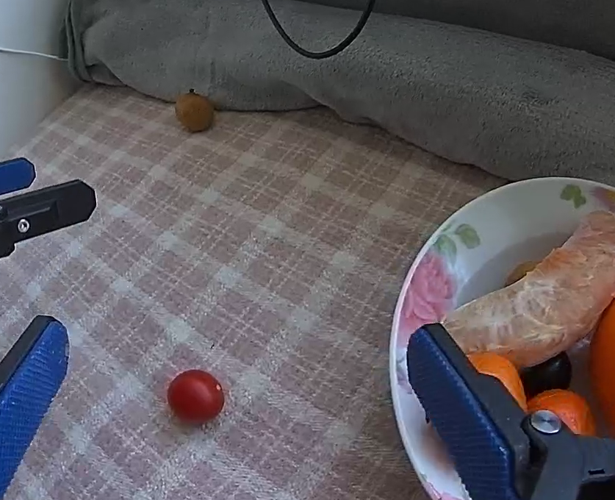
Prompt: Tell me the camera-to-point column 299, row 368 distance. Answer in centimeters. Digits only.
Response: 20.8

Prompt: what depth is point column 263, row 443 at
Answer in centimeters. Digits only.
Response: 18.8

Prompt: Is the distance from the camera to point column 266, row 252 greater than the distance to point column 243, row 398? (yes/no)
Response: Yes.

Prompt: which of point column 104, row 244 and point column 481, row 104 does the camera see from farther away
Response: point column 104, row 244

